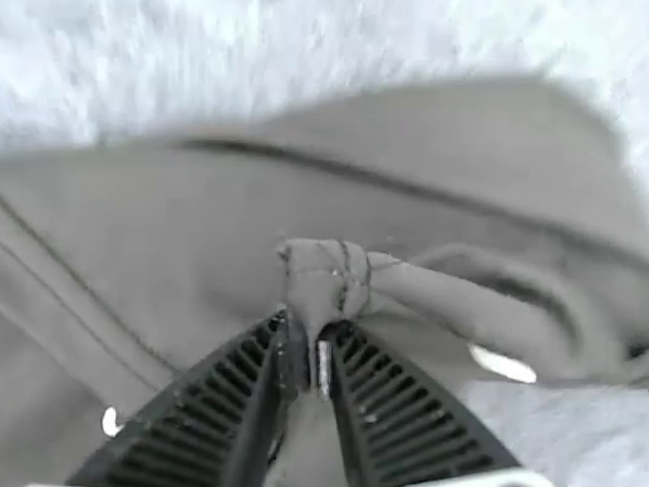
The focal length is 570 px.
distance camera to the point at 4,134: 0.161 m
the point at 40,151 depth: 0.162 m
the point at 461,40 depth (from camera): 0.219 m
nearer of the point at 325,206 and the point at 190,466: the point at 190,466
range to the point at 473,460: 0.084 m
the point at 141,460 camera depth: 0.085 m
